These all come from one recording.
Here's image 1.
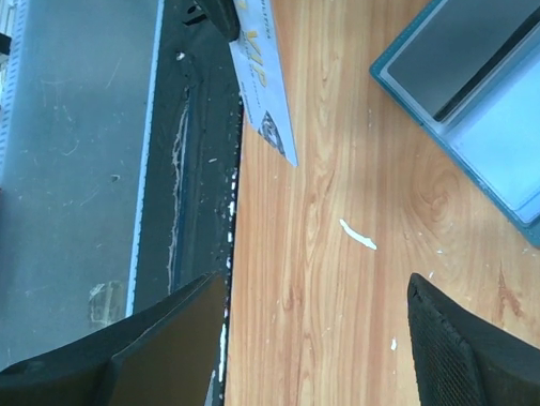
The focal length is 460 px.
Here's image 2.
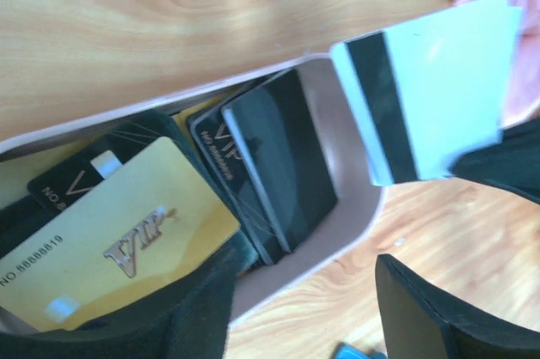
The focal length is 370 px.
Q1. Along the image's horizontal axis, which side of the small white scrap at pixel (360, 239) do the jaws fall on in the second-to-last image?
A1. left

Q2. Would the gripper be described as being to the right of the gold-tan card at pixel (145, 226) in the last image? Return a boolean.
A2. true

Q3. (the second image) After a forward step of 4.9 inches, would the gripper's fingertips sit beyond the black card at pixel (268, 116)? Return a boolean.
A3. true

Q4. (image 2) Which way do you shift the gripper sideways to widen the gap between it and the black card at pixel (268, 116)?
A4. right

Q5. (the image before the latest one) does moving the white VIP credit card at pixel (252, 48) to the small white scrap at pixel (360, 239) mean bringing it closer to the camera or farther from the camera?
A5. farther

